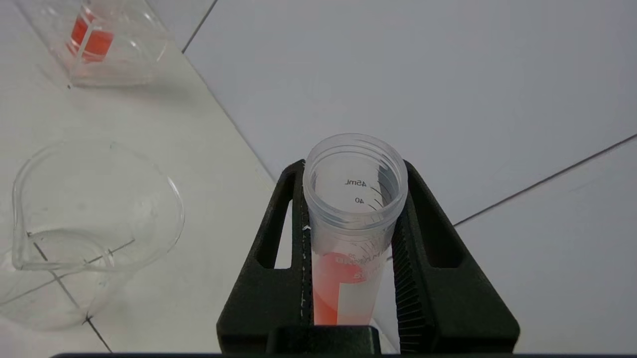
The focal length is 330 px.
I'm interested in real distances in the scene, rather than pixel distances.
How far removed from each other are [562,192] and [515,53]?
0.139m

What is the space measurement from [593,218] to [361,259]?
31.1 cm

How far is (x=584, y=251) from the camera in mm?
315

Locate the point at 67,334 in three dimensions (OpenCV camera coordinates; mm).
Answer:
(-164, 98, 208)

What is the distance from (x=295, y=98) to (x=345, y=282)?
0.318m

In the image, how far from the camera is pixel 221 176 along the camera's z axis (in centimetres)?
38.4

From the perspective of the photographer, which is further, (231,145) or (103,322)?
(231,145)

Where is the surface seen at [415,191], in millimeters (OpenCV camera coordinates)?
(32, 3, 109)

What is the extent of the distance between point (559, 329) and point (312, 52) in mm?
411

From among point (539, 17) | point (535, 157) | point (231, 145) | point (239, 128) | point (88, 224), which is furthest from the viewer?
point (239, 128)

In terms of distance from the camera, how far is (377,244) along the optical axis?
0.350 feet

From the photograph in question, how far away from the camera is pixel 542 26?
278 millimetres

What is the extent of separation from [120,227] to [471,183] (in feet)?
1.100

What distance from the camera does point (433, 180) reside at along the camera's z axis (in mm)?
358

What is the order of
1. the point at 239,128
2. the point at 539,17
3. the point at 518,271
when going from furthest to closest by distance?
the point at 239,128
the point at 518,271
the point at 539,17

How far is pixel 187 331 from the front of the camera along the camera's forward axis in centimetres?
26.2

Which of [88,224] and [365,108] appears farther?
[365,108]

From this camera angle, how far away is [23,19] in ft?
1.005

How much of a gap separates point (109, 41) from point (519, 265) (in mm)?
472

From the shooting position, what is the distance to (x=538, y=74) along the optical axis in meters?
0.289

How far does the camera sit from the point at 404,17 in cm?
32.2

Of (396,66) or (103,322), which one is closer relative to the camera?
(103,322)

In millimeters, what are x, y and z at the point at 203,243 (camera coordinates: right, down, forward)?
(-115, 59, 316)
